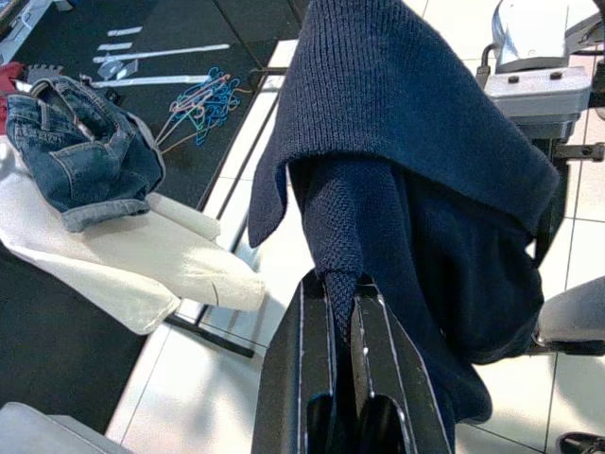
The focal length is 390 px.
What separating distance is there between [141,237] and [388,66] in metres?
0.77

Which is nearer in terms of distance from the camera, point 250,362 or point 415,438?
point 415,438

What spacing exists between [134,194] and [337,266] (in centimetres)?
74.7

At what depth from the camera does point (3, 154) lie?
24.61 inches

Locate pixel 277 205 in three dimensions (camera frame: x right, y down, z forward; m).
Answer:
(-0.007, -0.006, 0.106)

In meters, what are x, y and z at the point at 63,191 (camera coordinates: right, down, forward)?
(-0.394, -0.058, 0.622)

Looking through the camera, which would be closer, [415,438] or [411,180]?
[415,438]

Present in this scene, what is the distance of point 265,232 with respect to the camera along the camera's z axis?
0.12m

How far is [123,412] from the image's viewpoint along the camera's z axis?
125.9 centimetres

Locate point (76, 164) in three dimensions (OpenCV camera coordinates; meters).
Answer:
(-0.384, -0.106, 0.638)

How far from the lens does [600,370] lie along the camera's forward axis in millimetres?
837

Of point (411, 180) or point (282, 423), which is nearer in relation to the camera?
point (282, 423)

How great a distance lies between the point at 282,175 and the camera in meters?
0.10

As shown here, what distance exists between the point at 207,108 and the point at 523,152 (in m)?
1.71

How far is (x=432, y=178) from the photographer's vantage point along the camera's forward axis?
4.51 inches

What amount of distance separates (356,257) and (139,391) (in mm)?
1421

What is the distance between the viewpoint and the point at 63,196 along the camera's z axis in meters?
0.62

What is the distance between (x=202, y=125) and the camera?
5.447ft

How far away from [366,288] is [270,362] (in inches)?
1.08

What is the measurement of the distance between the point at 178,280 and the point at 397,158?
2.520 ft

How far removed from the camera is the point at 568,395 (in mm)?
839

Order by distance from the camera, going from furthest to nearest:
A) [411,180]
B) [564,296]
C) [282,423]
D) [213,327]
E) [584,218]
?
[213,327]
[584,218]
[564,296]
[411,180]
[282,423]

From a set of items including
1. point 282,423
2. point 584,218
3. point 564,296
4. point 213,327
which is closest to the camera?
point 282,423
